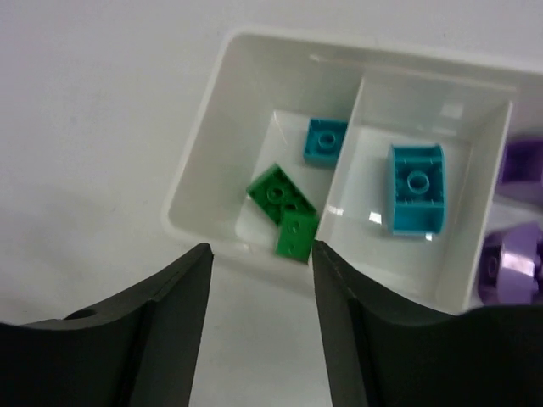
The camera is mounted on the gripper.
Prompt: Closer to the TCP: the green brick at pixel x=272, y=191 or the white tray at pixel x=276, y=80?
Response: The green brick.

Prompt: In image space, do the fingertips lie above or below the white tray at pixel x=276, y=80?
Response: Below.

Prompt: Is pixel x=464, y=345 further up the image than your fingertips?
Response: No.

